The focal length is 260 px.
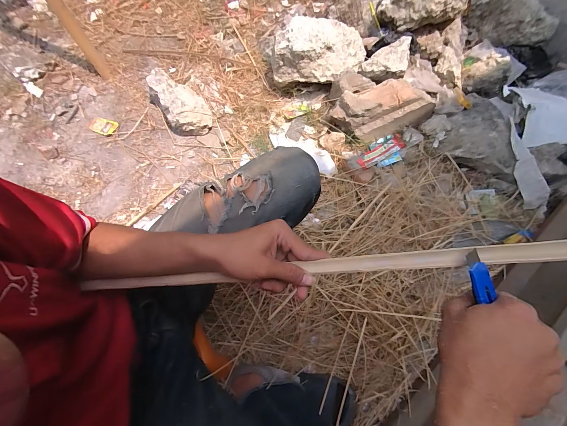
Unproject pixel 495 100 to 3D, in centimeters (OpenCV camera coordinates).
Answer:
(86.1, -45.7, 106.3)

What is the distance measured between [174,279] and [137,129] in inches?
35.03

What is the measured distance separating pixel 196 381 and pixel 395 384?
51.4cm

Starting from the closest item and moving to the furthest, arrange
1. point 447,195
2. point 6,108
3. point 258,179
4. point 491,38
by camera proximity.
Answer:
point 258,179 → point 447,195 → point 6,108 → point 491,38

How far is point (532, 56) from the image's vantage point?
1.067 meters

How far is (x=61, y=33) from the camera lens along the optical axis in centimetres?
113.7

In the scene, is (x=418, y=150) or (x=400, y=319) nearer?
(x=400, y=319)

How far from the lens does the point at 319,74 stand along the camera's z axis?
3.233 ft

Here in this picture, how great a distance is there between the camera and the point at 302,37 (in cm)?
92.9

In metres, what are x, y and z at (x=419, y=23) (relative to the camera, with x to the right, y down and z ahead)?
(0.538, -0.746, 1.032)

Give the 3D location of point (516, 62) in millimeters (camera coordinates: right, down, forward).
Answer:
(953, -614, 1069)

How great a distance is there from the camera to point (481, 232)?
78.8cm

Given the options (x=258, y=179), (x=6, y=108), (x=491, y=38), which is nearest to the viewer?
(x=258, y=179)

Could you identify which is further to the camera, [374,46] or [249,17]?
[249,17]

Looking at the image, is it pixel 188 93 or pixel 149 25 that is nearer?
pixel 188 93

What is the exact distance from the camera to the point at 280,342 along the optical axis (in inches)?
29.09

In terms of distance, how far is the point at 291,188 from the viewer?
0.393m

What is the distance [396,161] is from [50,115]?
4.404ft

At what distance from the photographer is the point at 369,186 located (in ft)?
3.030

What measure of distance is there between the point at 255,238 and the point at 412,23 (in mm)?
1190

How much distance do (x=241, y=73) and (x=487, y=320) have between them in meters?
1.198

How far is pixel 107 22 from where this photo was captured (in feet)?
3.876

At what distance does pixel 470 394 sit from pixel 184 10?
165.4cm
